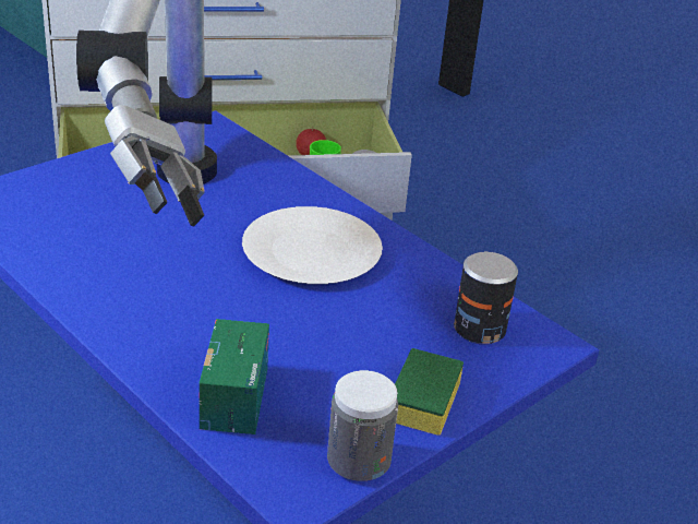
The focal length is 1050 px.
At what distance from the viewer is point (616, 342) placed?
8.268ft

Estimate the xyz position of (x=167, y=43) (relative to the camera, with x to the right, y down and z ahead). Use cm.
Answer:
(-27.9, -33.7, 162.0)

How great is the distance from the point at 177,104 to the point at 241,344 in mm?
534

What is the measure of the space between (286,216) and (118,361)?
413 mm

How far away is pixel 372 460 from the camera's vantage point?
3.931 feet

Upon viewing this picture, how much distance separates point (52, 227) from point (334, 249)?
43.3 cm

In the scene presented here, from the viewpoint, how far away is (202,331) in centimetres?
143.2

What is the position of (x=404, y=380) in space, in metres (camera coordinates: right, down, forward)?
(0.069, 0.148, 1.319)

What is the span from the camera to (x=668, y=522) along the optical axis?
6.726ft

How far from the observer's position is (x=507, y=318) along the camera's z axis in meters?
1.445

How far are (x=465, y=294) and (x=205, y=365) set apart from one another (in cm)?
37.6

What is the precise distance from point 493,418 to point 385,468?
18.4cm

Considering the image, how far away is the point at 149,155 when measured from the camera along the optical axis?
3.968 ft

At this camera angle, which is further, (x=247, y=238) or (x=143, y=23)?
(x=247, y=238)

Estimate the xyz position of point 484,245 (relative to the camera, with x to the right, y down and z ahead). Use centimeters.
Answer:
(36.7, -4.6, 283.7)

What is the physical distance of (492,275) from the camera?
139.8cm

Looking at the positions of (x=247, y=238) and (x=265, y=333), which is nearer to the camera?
(x=265, y=333)

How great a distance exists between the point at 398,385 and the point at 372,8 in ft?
4.012

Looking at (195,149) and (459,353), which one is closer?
(459,353)

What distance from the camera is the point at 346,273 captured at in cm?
154.9

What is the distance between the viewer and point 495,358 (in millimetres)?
1429

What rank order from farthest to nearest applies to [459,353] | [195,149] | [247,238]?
[195,149] → [247,238] → [459,353]

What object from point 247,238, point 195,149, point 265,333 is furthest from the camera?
point 195,149
